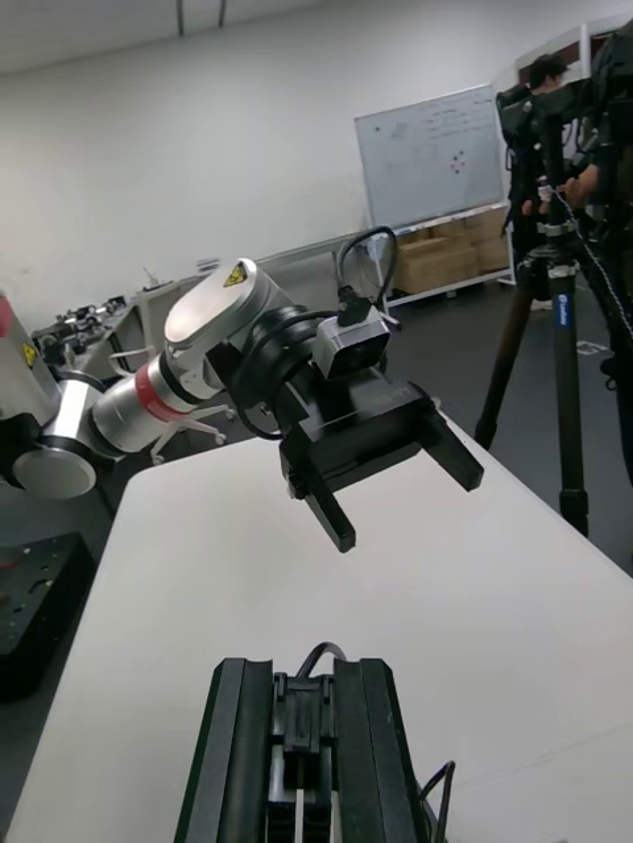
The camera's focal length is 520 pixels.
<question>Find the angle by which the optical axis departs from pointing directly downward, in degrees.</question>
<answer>67°</answer>
